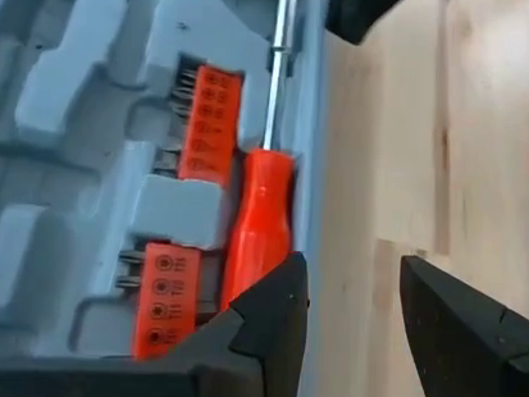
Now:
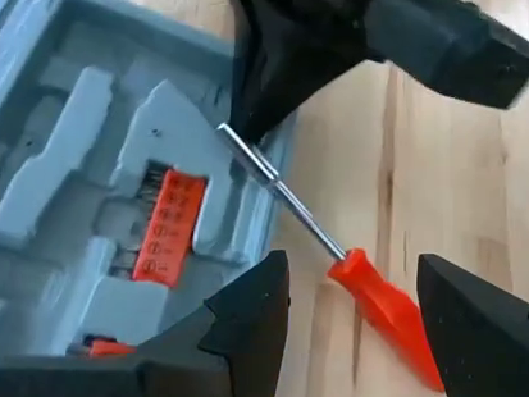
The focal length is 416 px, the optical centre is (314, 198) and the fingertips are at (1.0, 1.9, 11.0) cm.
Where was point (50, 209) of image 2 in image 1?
[78, 105]
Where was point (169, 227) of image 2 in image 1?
[211, 124]
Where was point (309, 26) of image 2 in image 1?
out of view
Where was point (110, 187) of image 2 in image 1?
[139, 86]
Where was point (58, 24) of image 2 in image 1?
out of view
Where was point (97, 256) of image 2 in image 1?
[134, 162]
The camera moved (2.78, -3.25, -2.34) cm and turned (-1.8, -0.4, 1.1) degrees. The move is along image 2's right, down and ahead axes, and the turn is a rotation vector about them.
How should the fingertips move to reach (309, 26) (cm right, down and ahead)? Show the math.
Match in image 1: out of view, so can't triangulate
Depth ≈ 15.9 cm
Right of the camera = (x − centre x) × depth / focal length = (309 − 314) × 15.9 / 416 = -0.2 cm
Down from the camera = (y − centre y) × depth / focal length = (26 − 198) × 15.9 / 416 = -6.6 cm
From the fingertips = (right, down, depth) − fingertips = (-0.2, -6.6, 15.9) − (1.0, 1.9, 11.0) = (-1.2, -8.5, 4.9) cm
If I closed now, would that point be between the fingertips? no
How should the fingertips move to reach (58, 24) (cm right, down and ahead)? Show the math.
Match in image 1: out of view, so can't triangulate
Depth ≈ 18.5 cm
Right of the camera ≈ -11.6 cm
Down from the camera ≈ -7.8 cm
From the fingertips = (right, down, depth) − fingertips = (-11.6, -7.8, 18.5) − (1.0, 1.9, 11.0) = (-12.6, -9.7, 7.5) cm
If I closed now, would that point be between the fingertips? no
